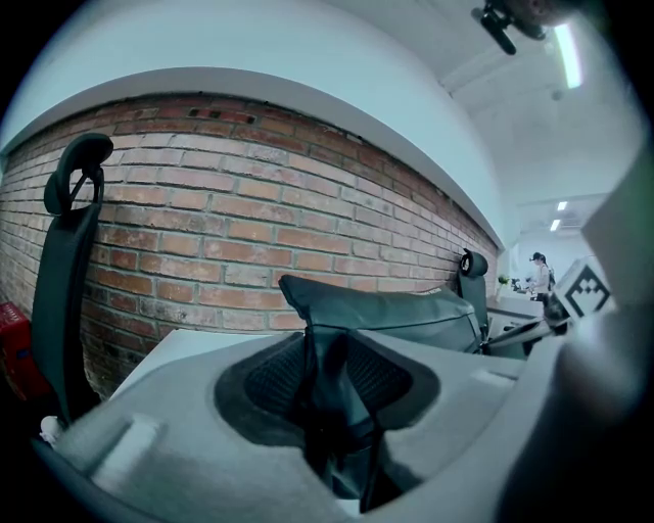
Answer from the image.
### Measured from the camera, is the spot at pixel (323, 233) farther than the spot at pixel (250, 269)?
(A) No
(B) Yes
(B) Yes

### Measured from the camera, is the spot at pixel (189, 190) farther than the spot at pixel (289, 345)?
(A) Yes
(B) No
(A) Yes

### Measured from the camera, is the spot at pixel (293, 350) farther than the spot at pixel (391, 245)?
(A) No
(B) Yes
(A) No

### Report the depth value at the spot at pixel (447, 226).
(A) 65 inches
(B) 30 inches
(B) 30 inches

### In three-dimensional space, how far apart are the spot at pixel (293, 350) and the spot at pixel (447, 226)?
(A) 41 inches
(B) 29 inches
(A) 41 inches

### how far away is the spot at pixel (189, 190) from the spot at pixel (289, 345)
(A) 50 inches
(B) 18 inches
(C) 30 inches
(B) 18 inches

